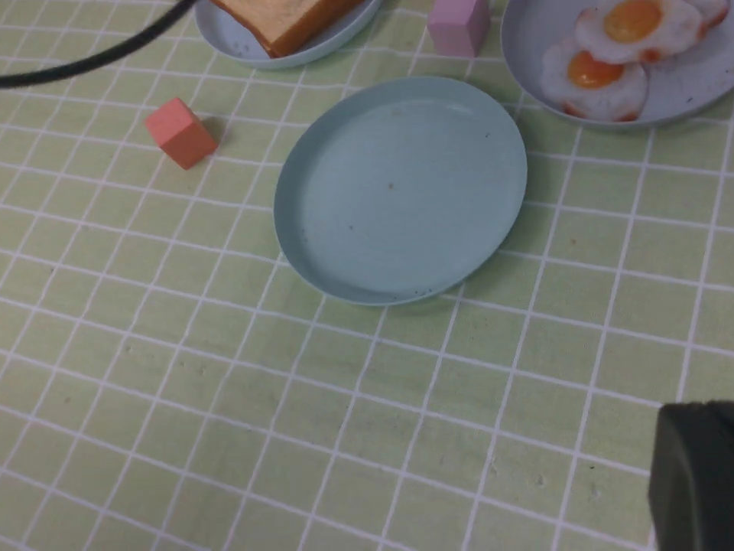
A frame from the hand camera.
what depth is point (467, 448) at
410 millimetres
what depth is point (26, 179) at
655 millimetres
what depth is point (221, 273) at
532 millimetres
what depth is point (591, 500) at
374 millimetres
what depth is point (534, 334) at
424 millimetres
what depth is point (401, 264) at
477 millimetres
